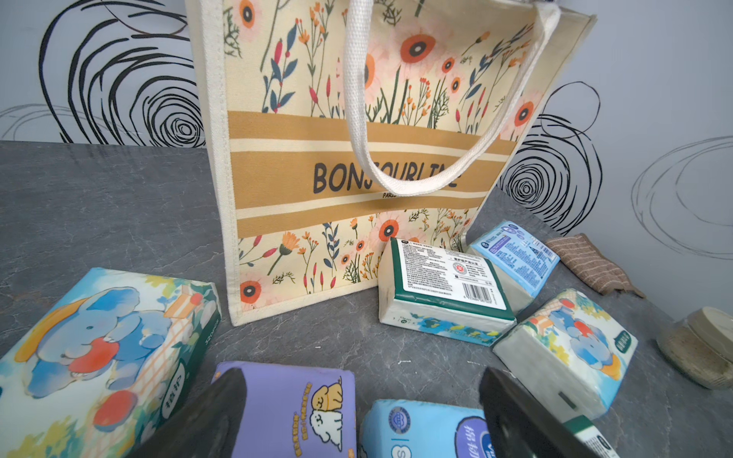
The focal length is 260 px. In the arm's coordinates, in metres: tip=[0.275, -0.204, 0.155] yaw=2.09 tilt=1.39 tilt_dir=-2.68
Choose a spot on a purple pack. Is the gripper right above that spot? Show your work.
Purple pack: at (299, 418)
Going straight down, the gripper lands at: (320, 454)
Gap right in the picture ≈ -0.016 m
Gap up in the picture ≈ 0.016 m
Picture right, in the arm's axes = (cos(yaw), sin(yaw)) = (cos(2.09), sin(2.09)) = (-0.496, 0.868)
Picture up, in the arm's axes = (-sin(yaw), cos(yaw)) = (-0.868, -0.496)
Move = gap right × picture right + gap up × picture up = -0.016 × (-0.496, 0.868) + 0.016 × (-0.868, -0.496) = (-0.006, -0.022) m
New position = tip + move = (0.275, -0.204) + (-0.006, -0.022) = (0.269, -0.226) m
Distance to move = √((-0.006)² + (-0.022)²) = 0.023 m
Lined up (within 0.02 m)? 0.023 ≥ 0.02, so no
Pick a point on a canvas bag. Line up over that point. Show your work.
Canvas bag: at (464, 62)
Going straight down, the gripper lands at: (320, 454)
Gap right in the picture ≈ 0.078 m
Gap up in the picture ≈ 0.251 m
Picture right, in the arm's axes = (cos(yaw), sin(yaw)) = (cos(2.09), sin(2.09)) = (-0.496, 0.868)
Picture up, in the arm's axes = (-sin(yaw), cos(yaw)) = (-0.868, -0.496)
Move = gap right × picture right + gap up × picture up = 0.078 × (-0.496, 0.868) + 0.251 × (-0.868, -0.496) = (-0.257, -0.057) m
New position = tip + move = (0.275, -0.204) + (-0.257, -0.057) = (0.018, -0.261) m
Distance to move = √((-0.257)² + (-0.057)²) = 0.263 m
Lined up to begin with (within 0.02 m)? 0.263 ≥ 0.02, so no
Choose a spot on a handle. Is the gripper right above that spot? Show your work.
Handle: at (352, 58)
Going straight down, the gripper lands at: (320, 454)
Gap right in the picture ≈ -0.028 m (as if seen from straight overhead; perspective puts the point's pixel right of the landing spot)
Gap up in the picture ≈ 0.150 m
Picture right, in the arm's axes = (cos(yaw), sin(yaw)) = (cos(2.09), sin(2.09)) = (-0.496, 0.868)
Picture up, in the arm's axes = (-sin(yaw), cos(yaw)) = (-0.868, -0.496)
Move = gap right × picture right + gap up × picture up = -0.028 × (-0.496, 0.868) + 0.150 × (-0.868, -0.496) = (-0.116, -0.099) m
New position = tip + move = (0.275, -0.204) + (-0.116, -0.099) = (0.159, -0.303) m
Distance to move = √((-0.116)² + (-0.099)²) = 0.153 m
Lined up (within 0.02 m)? 0.153 ≥ 0.02, so no
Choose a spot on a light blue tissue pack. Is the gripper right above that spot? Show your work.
Light blue tissue pack: at (507, 245)
Going straight down, the gripper lands at: (320, 454)
Gap right in the picture ≈ 0.242 m
Gap up in the picture ≈ 0.240 m
Picture right, in the arm's axes = (cos(yaw), sin(yaw)) = (cos(2.09), sin(2.09)) = (-0.496, 0.868)
Picture up, in the arm's axes = (-sin(yaw), cos(yaw)) = (-0.868, -0.496)
Move = gap right × picture right + gap up × picture up = 0.242 × (-0.496, 0.868) + 0.240 × (-0.868, -0.496) = (-0.328, 0.091) m
New position = tip + move = (0.275, -0.204) + (-0.328, 0.091) = (-0.053, -0.113) m
Distance to move = √((-0.328)² + 0.091²) = 0.340 m
Lined up (within 0.02 m)? 0.340 ≥ 0.02, so no
